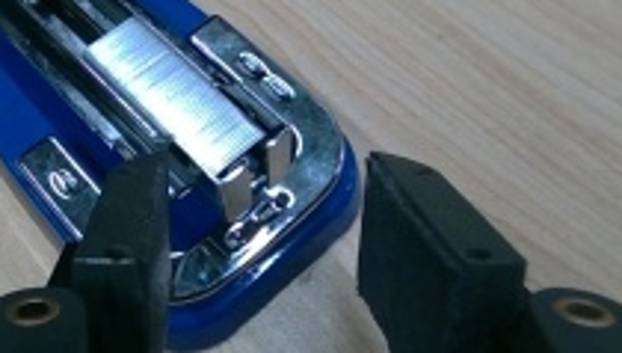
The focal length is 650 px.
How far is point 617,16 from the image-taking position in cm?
16.5

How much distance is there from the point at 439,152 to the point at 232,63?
0.049 meters

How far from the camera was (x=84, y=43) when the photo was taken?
0.370 ft

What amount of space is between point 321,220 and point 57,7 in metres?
0.065

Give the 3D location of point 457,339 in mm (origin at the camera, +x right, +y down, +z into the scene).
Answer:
(16, 18, 74)

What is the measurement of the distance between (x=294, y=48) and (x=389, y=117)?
2.8cm

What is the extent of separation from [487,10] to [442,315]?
0.355 ft

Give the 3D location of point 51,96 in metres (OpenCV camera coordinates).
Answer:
(-0.053, -0.016, 0.126)

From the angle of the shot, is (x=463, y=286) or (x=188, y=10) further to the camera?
(x=188, y=10)

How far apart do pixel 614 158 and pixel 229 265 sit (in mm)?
86

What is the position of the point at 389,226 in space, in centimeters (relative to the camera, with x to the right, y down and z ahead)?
(1.0, 0.7, 9.0)

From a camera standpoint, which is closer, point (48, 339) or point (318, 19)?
point (48, 339)

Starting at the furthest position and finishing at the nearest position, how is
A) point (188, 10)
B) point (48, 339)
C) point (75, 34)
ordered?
point (188, 10), point (75, 34), point (48, 339)

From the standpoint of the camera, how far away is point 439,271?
7.6cm

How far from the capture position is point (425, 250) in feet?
0.260

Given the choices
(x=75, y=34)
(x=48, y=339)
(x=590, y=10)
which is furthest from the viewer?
(x=590, y=10)

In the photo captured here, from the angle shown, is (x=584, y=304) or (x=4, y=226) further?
(x=4, y=226)

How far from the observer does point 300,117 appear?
126 mm

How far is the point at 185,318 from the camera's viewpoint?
0.373 feet

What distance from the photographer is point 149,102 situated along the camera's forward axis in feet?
0.351

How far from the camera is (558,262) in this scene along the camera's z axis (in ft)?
0.442

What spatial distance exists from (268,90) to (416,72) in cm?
4.3

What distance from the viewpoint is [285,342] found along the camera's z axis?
0.406ft
